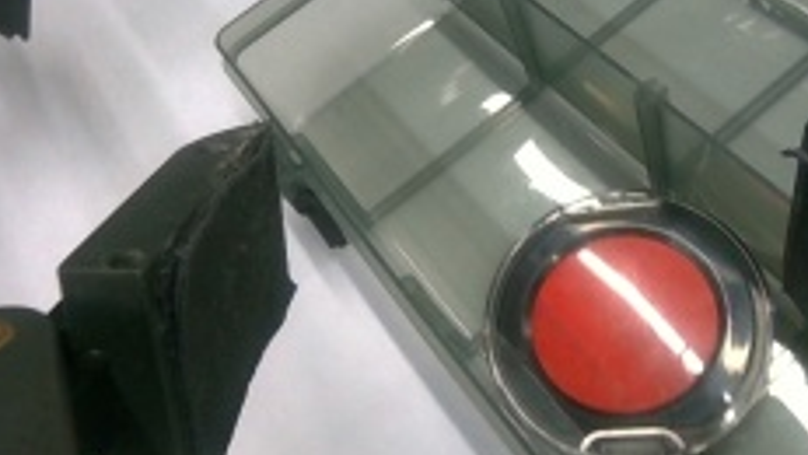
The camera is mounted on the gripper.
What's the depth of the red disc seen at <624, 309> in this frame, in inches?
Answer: 6.5 in
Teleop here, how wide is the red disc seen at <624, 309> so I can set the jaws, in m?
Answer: 0.040 m
